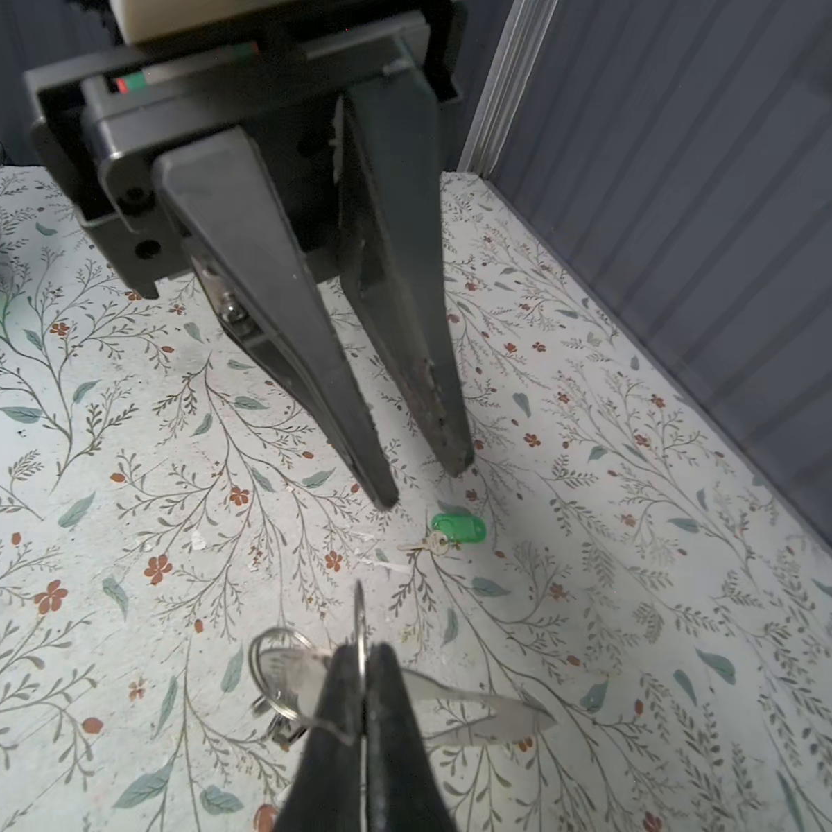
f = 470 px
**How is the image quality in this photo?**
The picture is somewhat soft and grainy, with the nearest parts at the bottom looking blurred.

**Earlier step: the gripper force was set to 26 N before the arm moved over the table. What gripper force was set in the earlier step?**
26 N

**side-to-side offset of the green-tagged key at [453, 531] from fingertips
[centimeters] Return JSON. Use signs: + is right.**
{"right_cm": 7.5}

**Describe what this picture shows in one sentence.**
A gripper with grey metal fingers hovers over a white surface with a floral pattern, where a key with a green tag and a shiny metal item with a ring lie near a dark grey ribbed wall.

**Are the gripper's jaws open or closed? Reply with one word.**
Open

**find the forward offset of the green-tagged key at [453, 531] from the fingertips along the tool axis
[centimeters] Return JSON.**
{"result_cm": 23.5}

